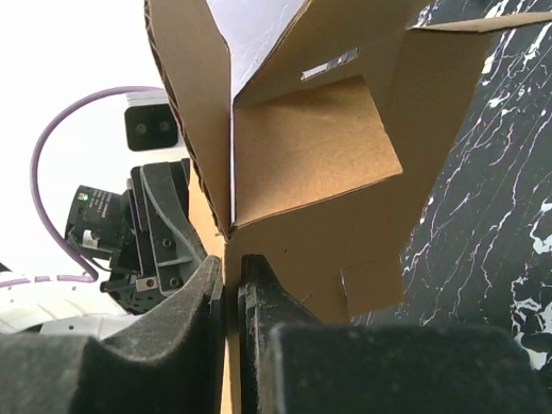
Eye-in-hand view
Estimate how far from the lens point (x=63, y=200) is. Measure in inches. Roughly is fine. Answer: 31 inches.
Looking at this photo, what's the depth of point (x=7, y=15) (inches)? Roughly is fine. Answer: 27 inches.
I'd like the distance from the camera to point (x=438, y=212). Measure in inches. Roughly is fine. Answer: 17 inches.
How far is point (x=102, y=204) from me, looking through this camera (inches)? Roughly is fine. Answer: 15 inches.
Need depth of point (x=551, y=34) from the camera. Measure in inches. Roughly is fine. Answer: 14 inches.
